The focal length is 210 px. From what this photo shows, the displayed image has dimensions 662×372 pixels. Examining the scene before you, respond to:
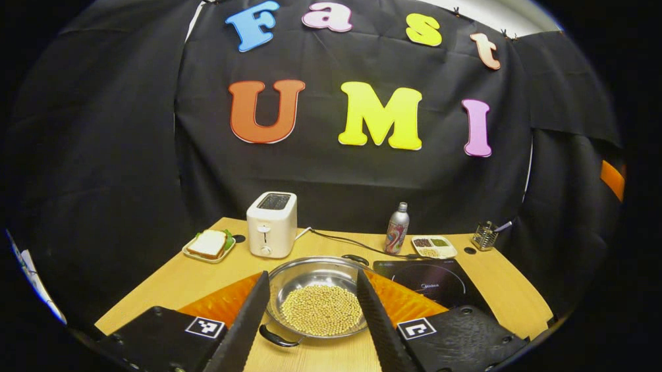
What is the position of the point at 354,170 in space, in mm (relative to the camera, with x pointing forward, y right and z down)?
(821, 91, -70)

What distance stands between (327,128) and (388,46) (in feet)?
1.65

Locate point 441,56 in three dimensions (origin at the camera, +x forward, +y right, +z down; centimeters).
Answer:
(67.9, 50.5, -65.3)

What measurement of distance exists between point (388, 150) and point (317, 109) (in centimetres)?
32.8

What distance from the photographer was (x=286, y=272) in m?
0.43

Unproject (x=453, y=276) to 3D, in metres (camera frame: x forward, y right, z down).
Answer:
(0.425, 0.316, 0.262)

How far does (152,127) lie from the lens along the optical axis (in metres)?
0.56

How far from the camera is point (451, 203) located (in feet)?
2.71

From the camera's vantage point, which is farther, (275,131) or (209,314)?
(275,131)

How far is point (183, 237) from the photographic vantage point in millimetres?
721

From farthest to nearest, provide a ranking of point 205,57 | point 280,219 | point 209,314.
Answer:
point 205,57 > point 280,219 > point 209,314

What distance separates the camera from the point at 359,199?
2.784 ft

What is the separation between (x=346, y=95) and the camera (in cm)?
73.9

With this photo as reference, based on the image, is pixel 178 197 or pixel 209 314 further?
pixel 178 197

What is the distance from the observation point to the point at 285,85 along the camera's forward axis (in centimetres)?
71.0

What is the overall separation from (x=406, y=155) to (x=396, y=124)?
0.15 metres

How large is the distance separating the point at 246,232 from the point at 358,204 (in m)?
0.45

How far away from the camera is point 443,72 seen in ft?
2.30

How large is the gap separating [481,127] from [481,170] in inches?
8.69

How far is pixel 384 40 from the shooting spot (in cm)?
67.2

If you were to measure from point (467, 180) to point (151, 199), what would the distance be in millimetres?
1306

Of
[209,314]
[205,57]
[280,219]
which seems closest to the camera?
[209,314]
